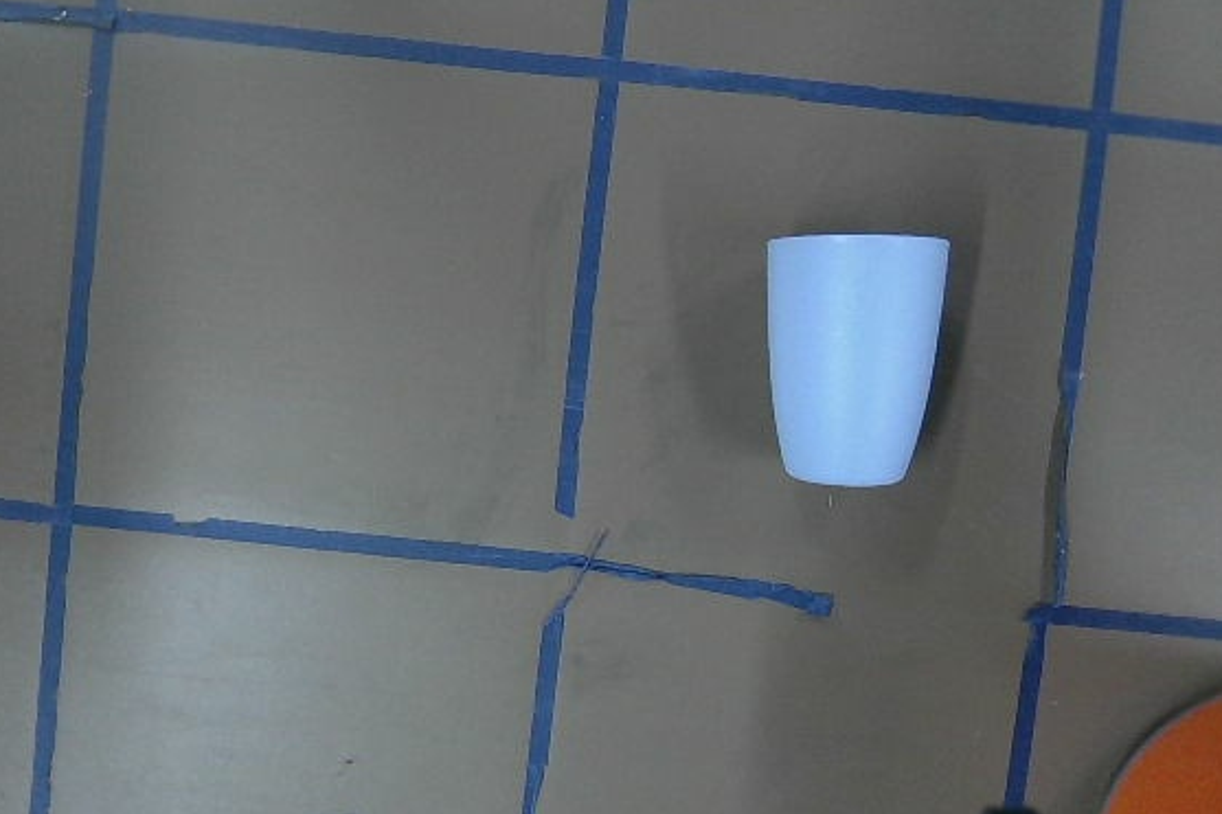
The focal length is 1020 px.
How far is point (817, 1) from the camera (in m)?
0.482
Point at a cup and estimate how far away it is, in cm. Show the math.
Position in the image: (854, 297)
Opposite edges: (858, 235), (858, 485)
Apparent size = 485 - 235 = 250 px
True size ~ 10.5 cm
Depth = focal length * true size / apparent size = 1020 * 10.5 / 250 = 42.8 cm
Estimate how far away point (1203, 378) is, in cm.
49.3
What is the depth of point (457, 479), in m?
0.495
